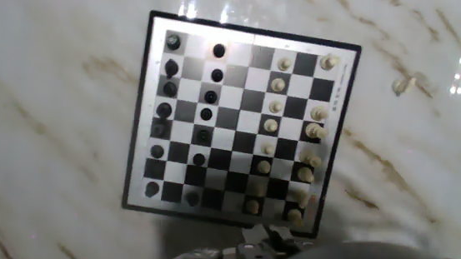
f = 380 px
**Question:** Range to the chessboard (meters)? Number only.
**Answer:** 0.393

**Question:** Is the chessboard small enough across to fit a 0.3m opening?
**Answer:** Yes

